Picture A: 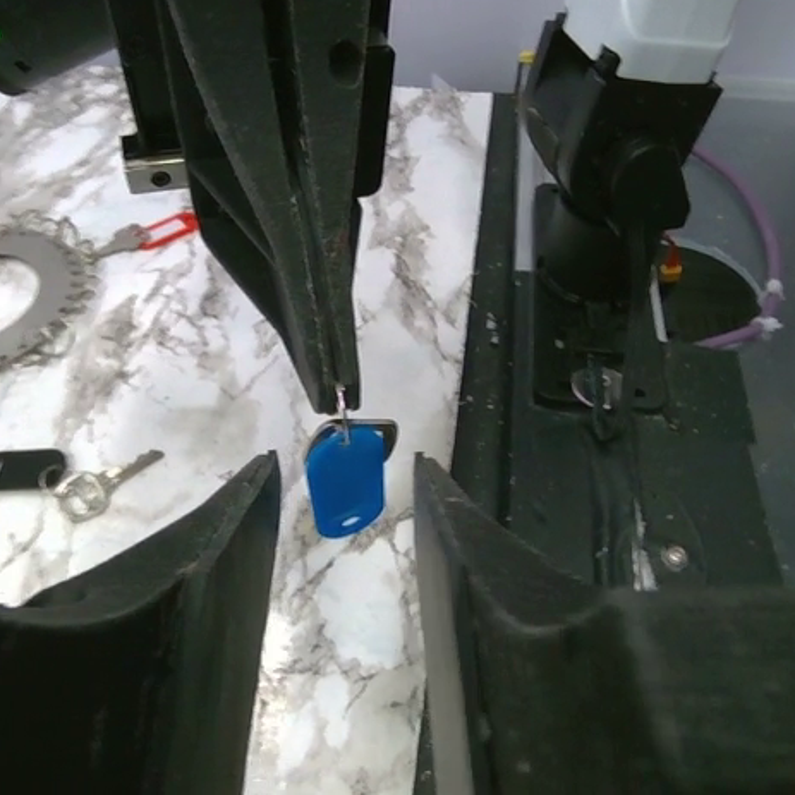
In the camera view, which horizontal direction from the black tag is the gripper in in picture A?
right
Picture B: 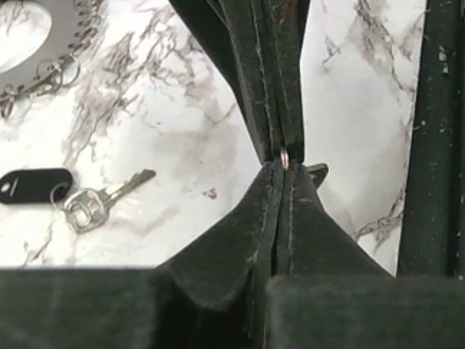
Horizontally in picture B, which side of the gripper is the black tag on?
left
